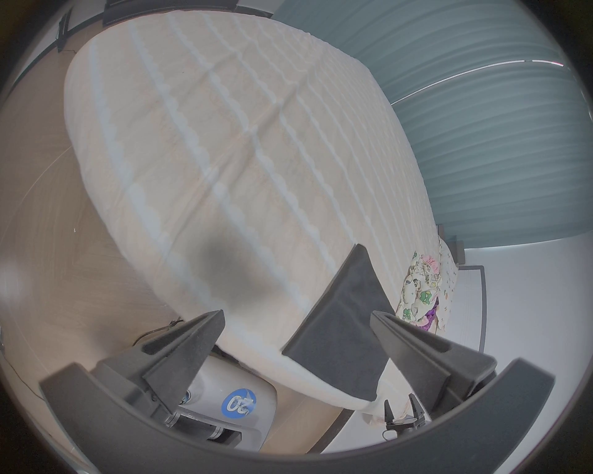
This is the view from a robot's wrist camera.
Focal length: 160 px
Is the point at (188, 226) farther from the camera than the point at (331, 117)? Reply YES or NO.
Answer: NO
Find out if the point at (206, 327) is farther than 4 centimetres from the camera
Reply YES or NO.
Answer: YES
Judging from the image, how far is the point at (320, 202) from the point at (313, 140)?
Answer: around 11.4 centimetres
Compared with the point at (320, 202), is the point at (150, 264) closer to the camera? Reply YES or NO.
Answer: YES
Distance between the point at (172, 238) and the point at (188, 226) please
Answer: around 2.0 centimetres
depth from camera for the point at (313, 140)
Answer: around 25.3 centimetres
